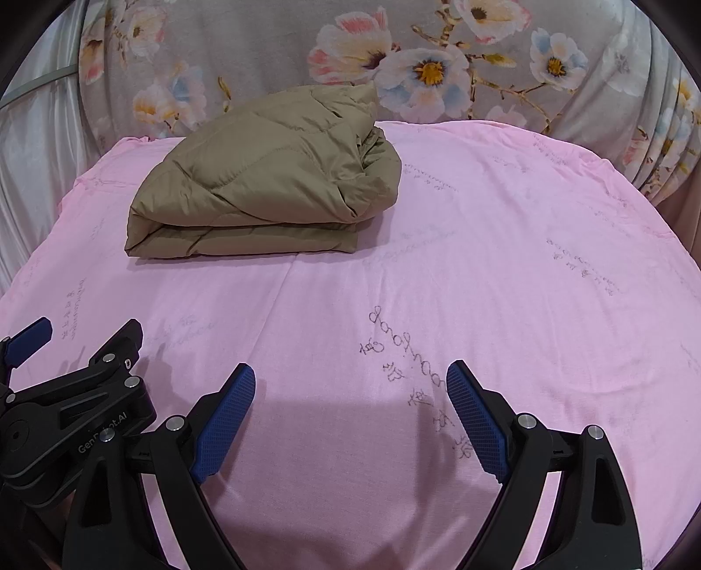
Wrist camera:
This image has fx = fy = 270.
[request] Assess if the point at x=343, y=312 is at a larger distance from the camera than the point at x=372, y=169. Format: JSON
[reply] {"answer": false}
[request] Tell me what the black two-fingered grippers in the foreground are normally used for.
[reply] They are normally used for grasping and moving objects.
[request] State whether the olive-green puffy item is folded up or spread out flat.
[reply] The olive-green puffy item is folded up.
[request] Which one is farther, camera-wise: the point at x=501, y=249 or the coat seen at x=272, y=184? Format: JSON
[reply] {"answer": "point at x=501, y=249"}
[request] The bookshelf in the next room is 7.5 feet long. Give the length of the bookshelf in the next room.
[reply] The bookshelf in the next room is 7.5 feet long.
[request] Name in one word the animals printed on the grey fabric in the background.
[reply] Flowers
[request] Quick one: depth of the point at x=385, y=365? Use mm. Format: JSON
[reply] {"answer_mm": 141}
